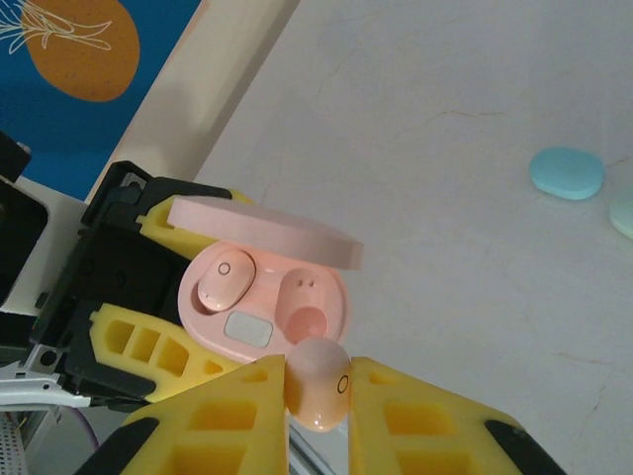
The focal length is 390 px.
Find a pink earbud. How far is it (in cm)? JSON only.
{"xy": [318, 388], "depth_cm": 8.1}
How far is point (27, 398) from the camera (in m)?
0.39
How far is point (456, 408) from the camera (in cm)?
6.7
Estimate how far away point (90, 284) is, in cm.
15.7
